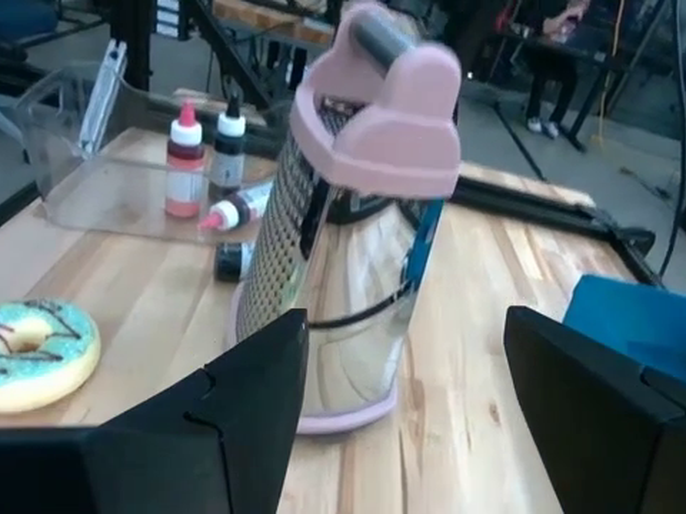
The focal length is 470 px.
[request] Tell me the sideways distance I'd have to cover to line up with the donut.
[reply] 23 cm left
[request] Looking down the gripper's axis, how far ahead of the tips is the donut?
[reply] around 15 cm
[request] Camera frame question: should the TCP go up or down to point at the donut?
[reply] down
